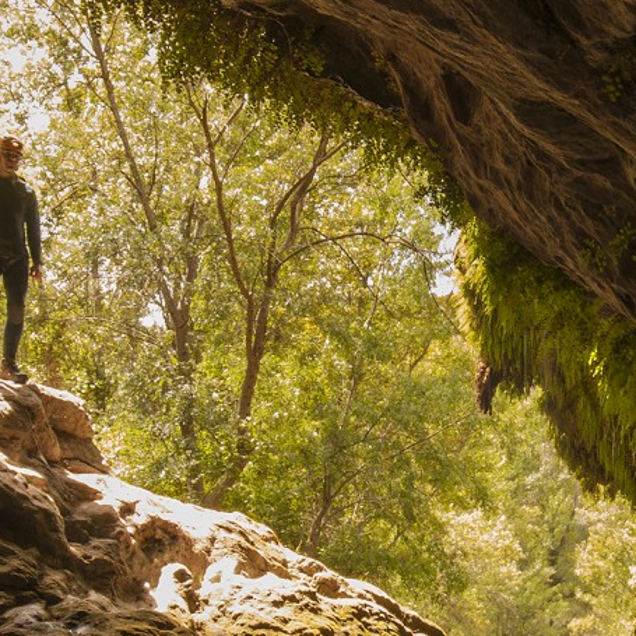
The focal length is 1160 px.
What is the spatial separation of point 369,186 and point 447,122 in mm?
12791

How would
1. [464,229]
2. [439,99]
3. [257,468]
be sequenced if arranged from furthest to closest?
[257,468] → [464,229] → [439,99]

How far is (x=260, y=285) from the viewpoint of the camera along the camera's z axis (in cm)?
2086

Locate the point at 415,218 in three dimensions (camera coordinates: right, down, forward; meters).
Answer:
(1.81, -1.80, 21.46)

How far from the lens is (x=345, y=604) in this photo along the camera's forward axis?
9.84 m

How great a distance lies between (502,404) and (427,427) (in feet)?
5.45

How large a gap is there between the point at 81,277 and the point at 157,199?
206cm

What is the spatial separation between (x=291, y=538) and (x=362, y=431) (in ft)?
7.26

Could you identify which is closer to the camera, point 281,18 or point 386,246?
point 281,18

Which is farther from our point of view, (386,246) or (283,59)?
(386,246)

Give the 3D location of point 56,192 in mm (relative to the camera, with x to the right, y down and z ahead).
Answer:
(-4682, -2223, 22331)

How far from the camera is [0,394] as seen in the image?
9183 millimetres

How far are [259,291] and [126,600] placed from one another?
41.5 ft

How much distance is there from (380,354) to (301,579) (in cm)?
1063

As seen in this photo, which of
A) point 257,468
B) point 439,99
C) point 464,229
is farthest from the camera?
point 257,468

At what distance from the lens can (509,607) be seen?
101ft

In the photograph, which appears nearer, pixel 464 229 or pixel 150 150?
pixel 464 229

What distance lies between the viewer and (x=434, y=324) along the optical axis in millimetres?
22117

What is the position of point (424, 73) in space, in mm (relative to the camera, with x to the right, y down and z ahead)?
(710, -1591, 7787)

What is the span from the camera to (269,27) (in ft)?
27.4

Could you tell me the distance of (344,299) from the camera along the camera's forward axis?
21.3m

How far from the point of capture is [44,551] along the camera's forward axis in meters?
8.12

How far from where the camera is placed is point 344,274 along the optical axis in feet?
70.5
